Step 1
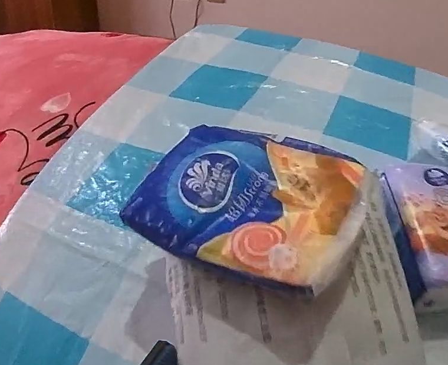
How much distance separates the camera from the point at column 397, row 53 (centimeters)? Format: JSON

{"value_cm": 118.7}

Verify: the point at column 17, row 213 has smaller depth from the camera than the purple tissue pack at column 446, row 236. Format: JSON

{"value": false}

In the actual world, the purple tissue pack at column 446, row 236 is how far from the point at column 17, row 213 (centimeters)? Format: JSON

{"value_cm": 22.4}

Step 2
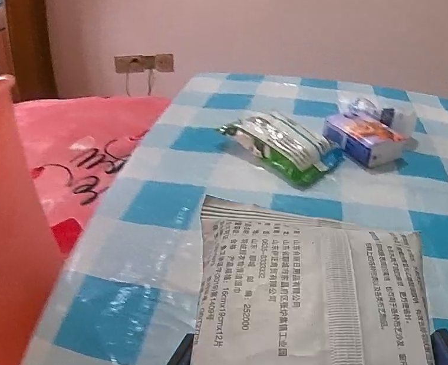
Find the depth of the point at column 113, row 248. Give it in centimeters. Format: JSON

{"value_cm": 25.2}

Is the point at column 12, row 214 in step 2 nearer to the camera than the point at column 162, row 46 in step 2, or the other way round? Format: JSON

{"value": "point at column 12, row 214 in step 2"}

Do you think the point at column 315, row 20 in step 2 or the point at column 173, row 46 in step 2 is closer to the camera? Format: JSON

{"value": "point at column 315, row 20 in step 2"}

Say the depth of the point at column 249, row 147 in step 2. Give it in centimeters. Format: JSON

{"value_cm": 34.7}

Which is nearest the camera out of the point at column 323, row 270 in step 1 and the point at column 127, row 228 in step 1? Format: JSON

{"value": "point at column 323, row 270 in step 1"}

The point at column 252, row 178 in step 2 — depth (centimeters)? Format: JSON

{"value_cm": 31.6}

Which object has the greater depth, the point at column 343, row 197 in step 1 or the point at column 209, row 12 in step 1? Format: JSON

{"value": "point at column 209, row 12 in step 1"}

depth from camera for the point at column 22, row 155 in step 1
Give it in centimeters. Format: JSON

{"value_cm": 42.2}

